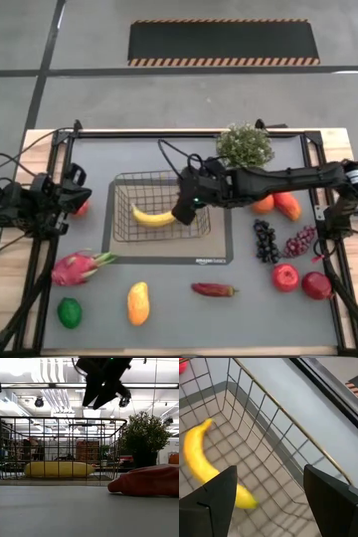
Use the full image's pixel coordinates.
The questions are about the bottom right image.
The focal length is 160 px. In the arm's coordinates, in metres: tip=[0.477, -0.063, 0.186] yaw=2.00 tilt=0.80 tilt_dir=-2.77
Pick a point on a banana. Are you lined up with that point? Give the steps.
Banana: pixel (202, 466)
Going straight down, the gripper lands at: (257, 503)
Offset right in the picture ≈ -0.091 m
Offset up in the picture ≈ 0.049 m
Picture right, in the arm's axes = (cos(yaw), sin(yaw)) = (cos(2.00), sin(2.00)) = (-0.416, 0.909)
Picture up, in the arm's axes = (-sin(yaw), cos(yaw)) = (-0.909, -0.416)
Move = offset right · picture right + offset up · picture up = -0.091 · (-0.416, 0.909) + 0.049 · (-0.909, -0.416) = (-0.007, -0.103) m
Goal = tip + move = (0.477, -0.063) + (-0.007, -0.103) = (0.470, -0.166) m
Length of the move = √((-0.007)² + (-0.103)²) = 0.103 m
Lined up (within 0.02 m)? 0.103 ≥ 0.02, so no
